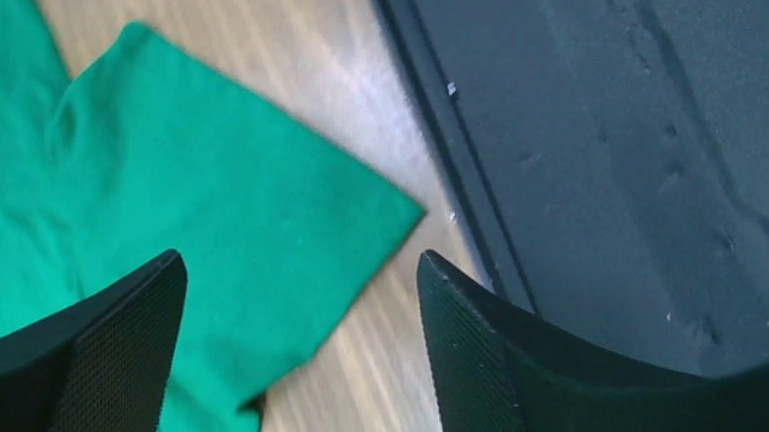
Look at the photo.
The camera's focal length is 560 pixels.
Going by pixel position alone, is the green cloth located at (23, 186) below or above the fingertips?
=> Above
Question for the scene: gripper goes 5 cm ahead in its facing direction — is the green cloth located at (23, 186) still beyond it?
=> Yes
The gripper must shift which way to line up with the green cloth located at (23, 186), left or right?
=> Left
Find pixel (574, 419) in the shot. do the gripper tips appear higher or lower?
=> Higher
